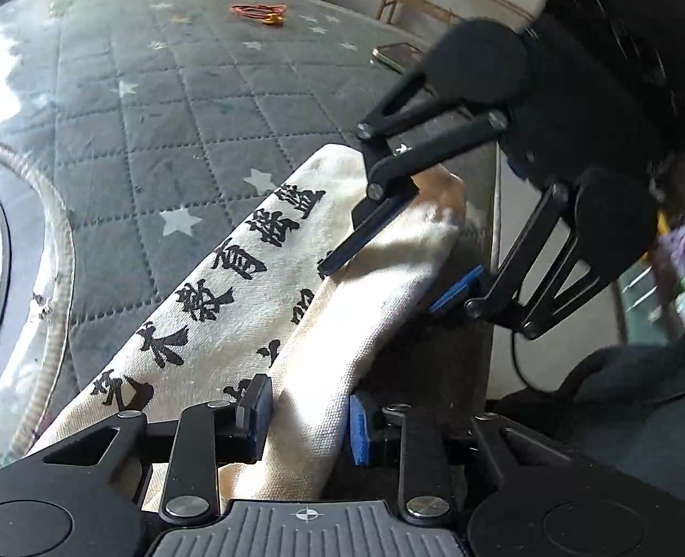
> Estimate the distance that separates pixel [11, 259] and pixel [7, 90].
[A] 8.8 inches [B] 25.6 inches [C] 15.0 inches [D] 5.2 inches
[A]
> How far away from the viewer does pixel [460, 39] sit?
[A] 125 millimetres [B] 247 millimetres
[A]
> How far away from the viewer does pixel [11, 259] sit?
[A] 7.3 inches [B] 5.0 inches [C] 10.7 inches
[A]
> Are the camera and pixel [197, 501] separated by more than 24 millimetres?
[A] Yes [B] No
[A]
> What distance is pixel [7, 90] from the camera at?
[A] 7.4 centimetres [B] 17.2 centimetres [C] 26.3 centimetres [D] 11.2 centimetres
[C]
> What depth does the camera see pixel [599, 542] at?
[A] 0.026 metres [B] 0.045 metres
[B]
